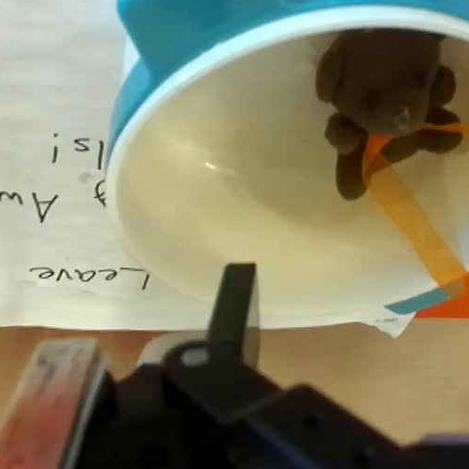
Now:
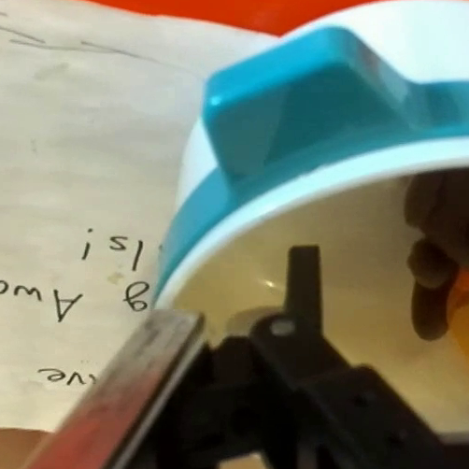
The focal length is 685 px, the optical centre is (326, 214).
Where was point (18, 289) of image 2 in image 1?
[1, 195]
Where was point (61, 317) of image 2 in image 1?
[42, 218]
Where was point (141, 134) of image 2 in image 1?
[87, 43]
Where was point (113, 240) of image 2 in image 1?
[77, 142]
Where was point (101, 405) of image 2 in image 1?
on the gripper
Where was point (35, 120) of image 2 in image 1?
out of view
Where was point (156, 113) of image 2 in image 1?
[97, 23]
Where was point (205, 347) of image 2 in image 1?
on the gripper
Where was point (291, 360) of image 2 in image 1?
on the gripper
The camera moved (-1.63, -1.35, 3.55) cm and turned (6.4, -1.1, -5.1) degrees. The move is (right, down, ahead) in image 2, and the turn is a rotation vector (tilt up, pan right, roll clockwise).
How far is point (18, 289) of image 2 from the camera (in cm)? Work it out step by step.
Match in image 1: (1, 195)
Lens distortion: small
Corrected for the turn = (1, 195) rotated by (-6.4, 1.1, 5.1) degrees = (16, 243)
Disparity in y = 243 - 289 = -46 px
Pixels from centre = 243 - 214 = 29 px
Depth = (focal length * move down - pixels from centre * move ahead) / disparity = (685 * (-1.35) - 29 * 3.55) / (-46) = (-924.75 - 102.95) / (-46) = -1027.7 / (-46) = 22.3 cm
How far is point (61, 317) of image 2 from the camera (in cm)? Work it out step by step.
Match in image 1: (42, 218)
Lens distortion: small
Corrected for the turn = (42, 218) rotated by (-6.4, 1.1, 5.1) degrees = (53, 270)
Disparity in y = 270 - 317 = -47 px
Pixels from centre = 270 - 214 = 56 px
Depth = (focal length * move down - pixels from centre * move ahead) / disparity = (685 * (-1.35) - 56 * 3.55) / (-47) = (-924.75 - 198.8) / (-47) = -1123.55 / (-47) = 23.9 cm
